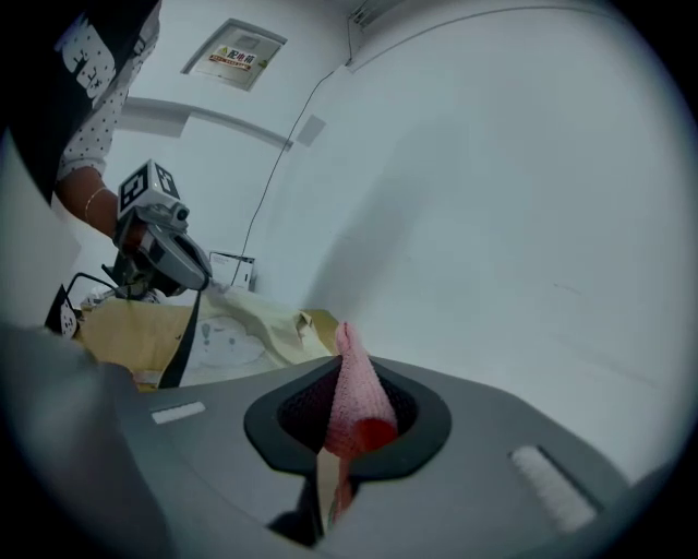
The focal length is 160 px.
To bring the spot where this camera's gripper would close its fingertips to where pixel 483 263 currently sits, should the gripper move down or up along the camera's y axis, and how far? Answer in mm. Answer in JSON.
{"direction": "up", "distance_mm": 74}

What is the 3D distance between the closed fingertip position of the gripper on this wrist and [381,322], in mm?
284

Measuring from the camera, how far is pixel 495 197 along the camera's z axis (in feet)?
0.703

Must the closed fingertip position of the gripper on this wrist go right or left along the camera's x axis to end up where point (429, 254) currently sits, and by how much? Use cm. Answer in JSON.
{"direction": "right", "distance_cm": 16.1}

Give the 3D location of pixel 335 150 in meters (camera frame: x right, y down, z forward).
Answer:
(-0.069, -0.556, 0.620)

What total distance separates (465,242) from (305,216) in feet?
2.085

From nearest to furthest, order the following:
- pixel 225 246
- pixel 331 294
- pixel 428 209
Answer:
pixel 428 209, pixel 331 294, pixel 225 246

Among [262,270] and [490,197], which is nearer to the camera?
[490,197]

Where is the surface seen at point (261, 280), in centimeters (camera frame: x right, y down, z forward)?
(-60.3, 2.4, 102.6)

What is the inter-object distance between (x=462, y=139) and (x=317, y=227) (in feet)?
1.749

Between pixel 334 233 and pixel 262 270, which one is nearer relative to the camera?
pixel 334 233

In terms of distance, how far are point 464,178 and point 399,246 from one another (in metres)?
0.196

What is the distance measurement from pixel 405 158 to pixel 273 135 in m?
0.887

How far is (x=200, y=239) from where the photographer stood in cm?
76.1

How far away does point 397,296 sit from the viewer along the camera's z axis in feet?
1.146

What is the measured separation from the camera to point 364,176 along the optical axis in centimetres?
46.8

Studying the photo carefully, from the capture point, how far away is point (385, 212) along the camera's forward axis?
1.310 feet

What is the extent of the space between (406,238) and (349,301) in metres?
0.231

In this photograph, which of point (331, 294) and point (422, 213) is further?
point (331, 294)

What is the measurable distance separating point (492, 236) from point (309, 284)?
570mm

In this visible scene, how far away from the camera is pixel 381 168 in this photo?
42.2cm

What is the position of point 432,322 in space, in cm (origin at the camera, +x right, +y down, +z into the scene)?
(15.3, 8.7, 28.5)

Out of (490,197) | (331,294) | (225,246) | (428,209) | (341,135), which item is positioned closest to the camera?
(490,197)

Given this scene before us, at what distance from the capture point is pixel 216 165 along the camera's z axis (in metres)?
0.659

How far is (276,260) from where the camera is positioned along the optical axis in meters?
0.877

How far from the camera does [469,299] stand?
241 millimetres

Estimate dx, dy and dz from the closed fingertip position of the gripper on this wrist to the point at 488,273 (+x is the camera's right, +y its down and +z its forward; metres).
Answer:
(0.230, -0.058, 0.116)
